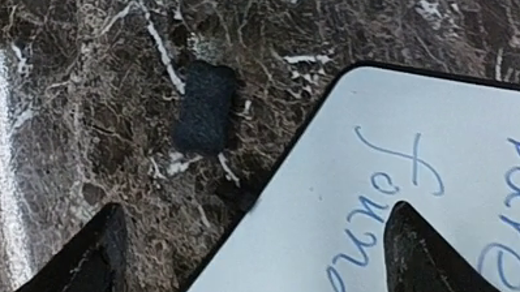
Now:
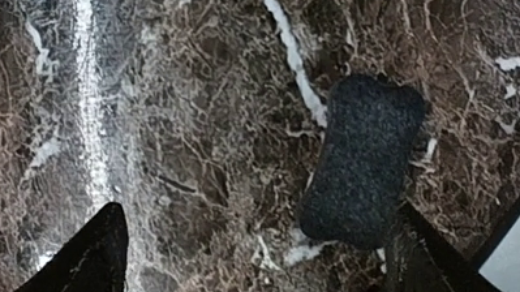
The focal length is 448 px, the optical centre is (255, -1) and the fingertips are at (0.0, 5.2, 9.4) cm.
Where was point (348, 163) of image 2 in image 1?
[195, 105]
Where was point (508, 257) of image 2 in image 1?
[296, 159]
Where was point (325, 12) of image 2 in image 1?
[181, 34]
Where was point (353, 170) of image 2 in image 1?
[199, 108]
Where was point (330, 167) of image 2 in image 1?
[186, 106]
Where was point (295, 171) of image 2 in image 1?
[169, 119]
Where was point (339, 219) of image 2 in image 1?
[193, 135]
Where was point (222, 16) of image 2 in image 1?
[125, 38]
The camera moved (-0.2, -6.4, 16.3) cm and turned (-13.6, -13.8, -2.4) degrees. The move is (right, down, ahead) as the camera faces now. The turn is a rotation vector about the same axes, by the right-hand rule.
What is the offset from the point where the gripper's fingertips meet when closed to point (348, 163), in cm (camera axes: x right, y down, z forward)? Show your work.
Match in image 1: (195, 105)
Lens distortion: noticeable, but triangulation still works here
With the camera's turn undone = (195, 105) rotated by (13.6, 13.8, 2.4) degrees = (302, -4)
Disparity in y = -4 − 163 = -167 px
Pixels from centre = -4 − (-1) = -3 px
Depth = (focal length × move down − pixels from centre × move ahead) ÷ disparity = (448 × (-6.4) − (-3) × 16.3) ÷ (-167) = (-2867.2 − (-48.9)) ÷ (-167) = -2818.3 ÷ (-167) = 16.9 cm
Right of the camera ≈ 3.7 cm
Down from the camera ≈ 6.6 cm
From the fingertips = (right, down, depth) − fingertips = (3.7, 6.6, 16.9) − (0.0, 5.2, 9.4) = (3.7, 1.4, 7.5) cm
Between the fingers? no
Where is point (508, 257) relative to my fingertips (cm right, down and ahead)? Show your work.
Match in image 1: (296, 159)
Lens distortion: too large to triangulate
Depth by eye ≈ 14.0 cm
Right of the camera ≈ 10.3 cm
Down from the camera ≈ 10.4 cm
From the fingertips = (right, down, depth) − fingertips = (10.3, 10.4, 14.0) − (0.0, 5.2, 9.4) = (10.3, 5.2, 4.6) cm
Between the fingers? no
